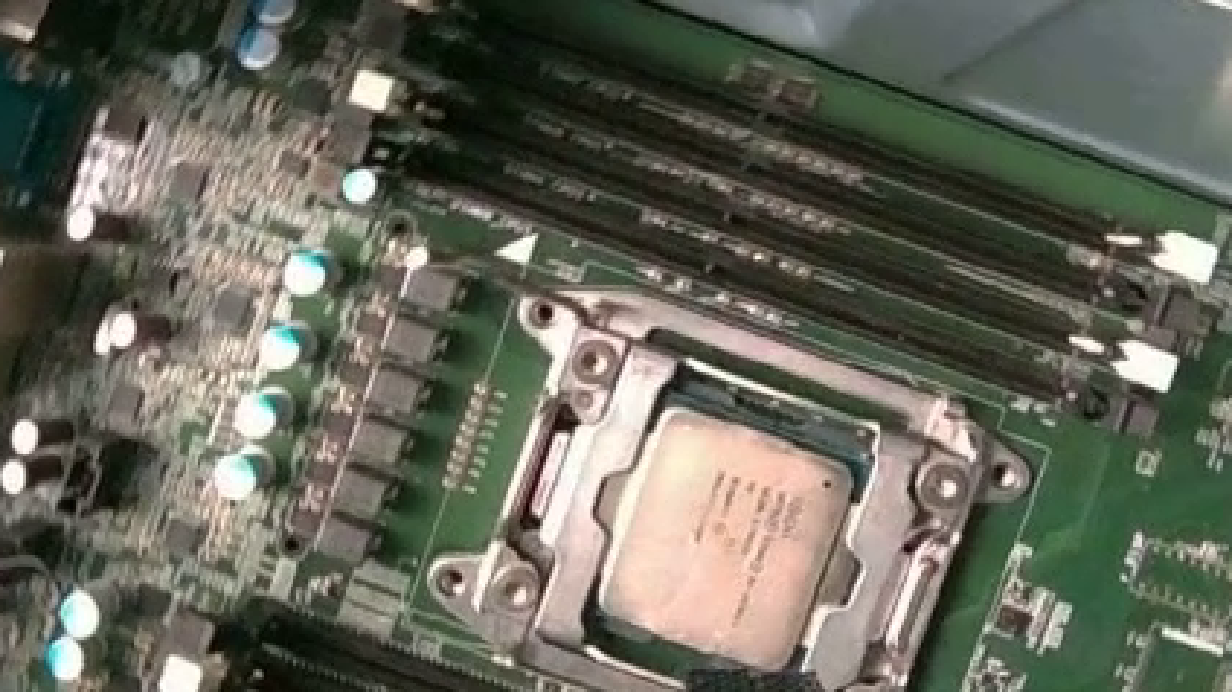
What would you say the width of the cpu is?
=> 0.040 m
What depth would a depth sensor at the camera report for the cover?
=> 0.217 m
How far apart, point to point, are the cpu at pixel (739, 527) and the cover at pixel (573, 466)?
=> 0.033 m
